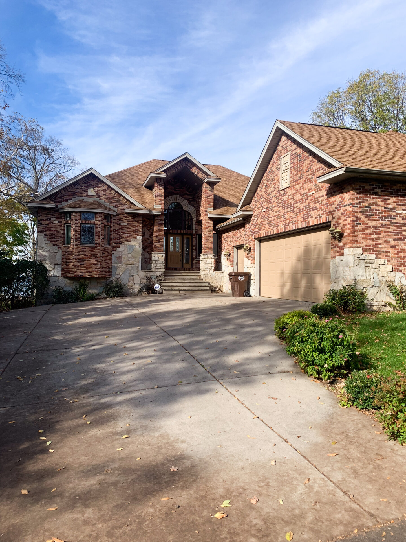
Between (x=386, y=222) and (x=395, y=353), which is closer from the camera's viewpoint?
(x=395, y=353)

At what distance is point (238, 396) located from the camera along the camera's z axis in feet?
15.7

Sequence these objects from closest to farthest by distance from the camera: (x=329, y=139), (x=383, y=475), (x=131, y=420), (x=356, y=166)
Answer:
1. (x=383, y=475)
2. (x=131, y=420)
3. (x=356, y=166)
4. (x=329, y=139)

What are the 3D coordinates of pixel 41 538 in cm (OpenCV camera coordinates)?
(-107, 175, 237)

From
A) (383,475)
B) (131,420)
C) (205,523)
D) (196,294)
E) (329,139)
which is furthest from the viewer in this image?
(196,294)

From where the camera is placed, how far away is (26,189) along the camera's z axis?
31.2m

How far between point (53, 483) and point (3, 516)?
437 mm

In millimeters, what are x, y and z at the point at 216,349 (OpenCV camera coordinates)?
(260, 1484, 6871)

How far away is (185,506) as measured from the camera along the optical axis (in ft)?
8.73

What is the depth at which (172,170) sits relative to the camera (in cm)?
1980

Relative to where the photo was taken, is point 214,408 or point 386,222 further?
point 386,222

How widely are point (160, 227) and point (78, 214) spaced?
427 cm

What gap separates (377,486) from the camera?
2.95m

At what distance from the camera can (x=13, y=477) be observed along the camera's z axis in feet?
10.0

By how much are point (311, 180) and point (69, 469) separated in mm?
11519

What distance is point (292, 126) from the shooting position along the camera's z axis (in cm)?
1373

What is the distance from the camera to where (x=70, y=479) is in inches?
119

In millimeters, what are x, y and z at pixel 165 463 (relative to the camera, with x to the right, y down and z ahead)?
(-336, 1732, 3244)

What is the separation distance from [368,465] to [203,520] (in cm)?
164

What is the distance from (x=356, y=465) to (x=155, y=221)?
1740 cm

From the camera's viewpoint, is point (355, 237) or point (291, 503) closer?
point (291, 503)

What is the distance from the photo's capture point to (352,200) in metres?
10.5

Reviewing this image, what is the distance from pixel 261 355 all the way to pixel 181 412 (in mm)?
2506
